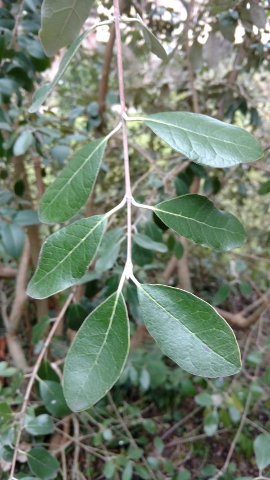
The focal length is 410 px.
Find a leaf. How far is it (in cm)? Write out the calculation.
Location: (97, 354)
Edges: (75, 410), (121, 293)
Size in pixels = √((121 − 75)² + (410 − 293)²) = 126 px
Physical size ≈ 5.8 cm
Distance = focal length × physical size ÷ size in pixels = 410 × 5.8 ÷ 126 = 18.9 cm
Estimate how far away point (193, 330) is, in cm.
18.4
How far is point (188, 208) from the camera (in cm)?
21.9
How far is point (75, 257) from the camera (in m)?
0.205
